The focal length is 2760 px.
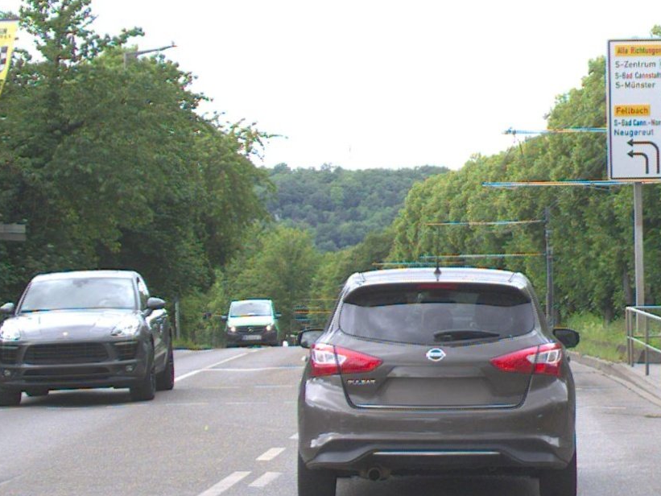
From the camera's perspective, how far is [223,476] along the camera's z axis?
2020 cm

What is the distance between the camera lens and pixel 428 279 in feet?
56.4

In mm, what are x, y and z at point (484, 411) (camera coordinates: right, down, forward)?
(916, 973, 16470)

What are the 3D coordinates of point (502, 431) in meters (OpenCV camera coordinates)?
(1.02, 1.09, 16.35)

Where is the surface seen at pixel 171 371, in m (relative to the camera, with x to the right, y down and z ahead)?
(-1.96, 1.52, 34.23)

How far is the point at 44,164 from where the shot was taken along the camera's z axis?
70579 millimetres

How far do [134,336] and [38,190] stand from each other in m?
38.1

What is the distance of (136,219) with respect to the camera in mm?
75154

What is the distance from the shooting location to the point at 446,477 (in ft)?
55.1

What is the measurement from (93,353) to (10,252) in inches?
1437

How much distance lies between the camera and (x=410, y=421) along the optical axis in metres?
16.4

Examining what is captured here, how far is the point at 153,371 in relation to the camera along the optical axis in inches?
1346

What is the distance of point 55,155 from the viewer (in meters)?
70.0

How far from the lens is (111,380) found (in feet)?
112
